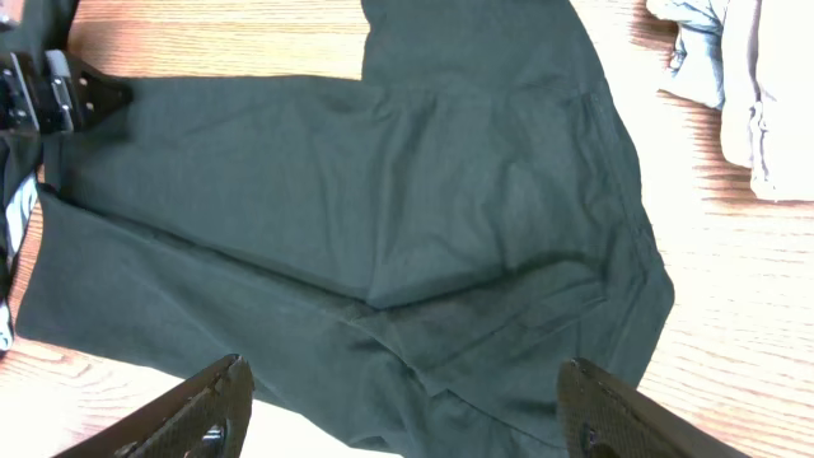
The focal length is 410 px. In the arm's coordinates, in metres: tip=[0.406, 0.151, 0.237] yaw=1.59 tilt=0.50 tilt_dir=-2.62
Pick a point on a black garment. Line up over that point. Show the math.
Black garment: pixel (374, 230)
Where the gripper would land: (483, 272)
Offset right in the image ≈ -0.092 m
Offset up in the image ≈ 0.033 m
Image right, in the arm's axes = (cos(yaw), sin(yaw)) = (cos(1.59), sin(1.59)) = (-0.019, 1.000)
Image up, in the arm's axes = (-sin(yaw), cos(yaw)) = (-1.000, -0.019)
Move = offset right · image right + offset up · image up = -0.092 · (-0.019, 1.000) + 0.033 · (-1.000, -0.019) = (-0.031, -0.093) m
Target = tip + move = (0.406, 0.151) + (-0.031, -0.093) = (0.375, 0.058) m
Length of the move = √((-0.031)² + (-0.093)²) = 0.098 m
Lined up before moving (within 0.02 m)? 0.098 ≥ 0.02, so no
